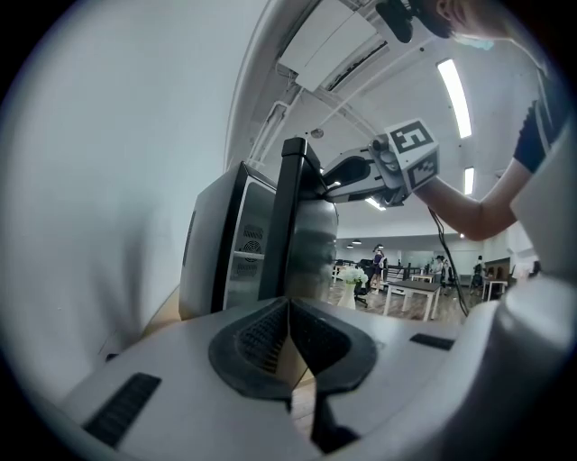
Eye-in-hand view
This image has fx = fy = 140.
Nearer to camera: the spot at <230, 127>, or the spot at <343, 127>? spot at <230, 127>
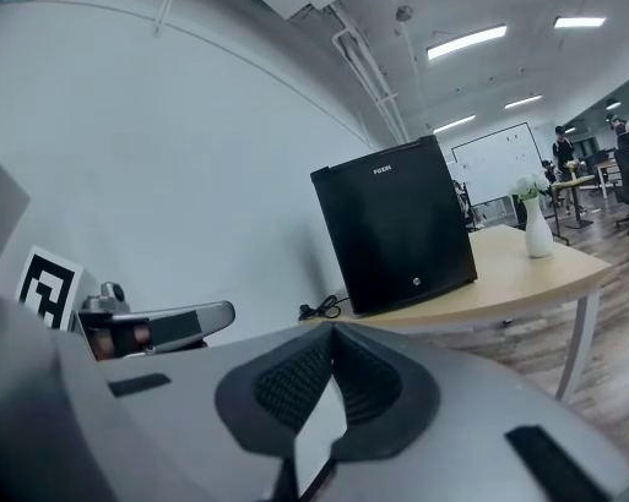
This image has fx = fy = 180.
Nearer to camera: the spot at <320, 127>, or the spot at <307, 137>? spot at <307, 137>
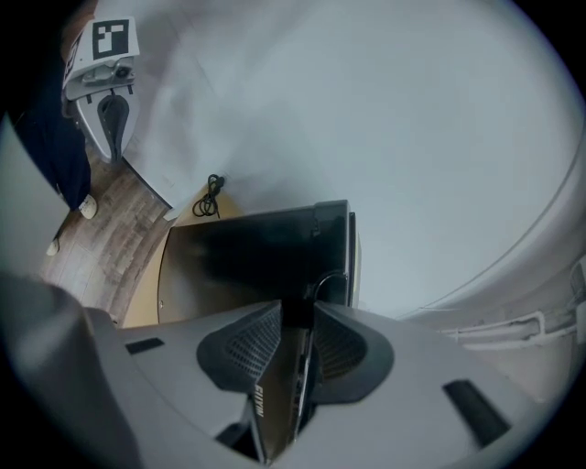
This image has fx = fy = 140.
Nearer to camera: the spot at <281, 164>, or the spot at <251, 118>? spot at <251, 118>
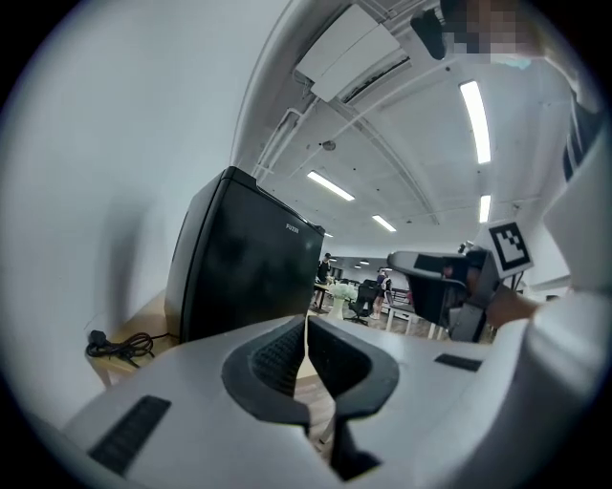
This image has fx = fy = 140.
Nearer to camera: the spot at <249, 163>, or the spot at <413, 183>? spot at <413, 183>
